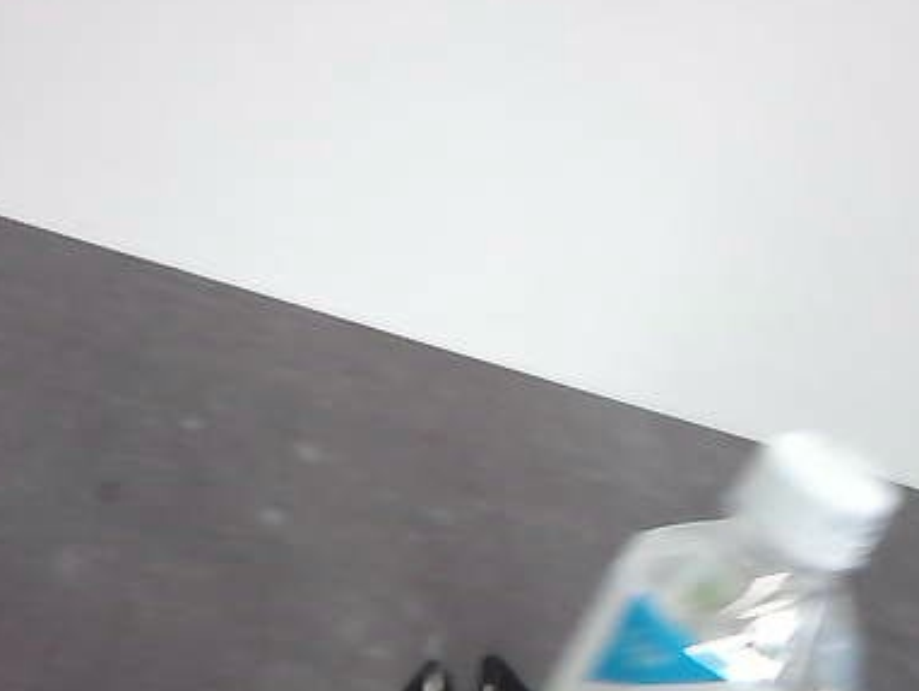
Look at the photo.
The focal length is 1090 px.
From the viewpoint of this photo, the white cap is 24.3 cm away.
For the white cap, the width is 3.3 cm.
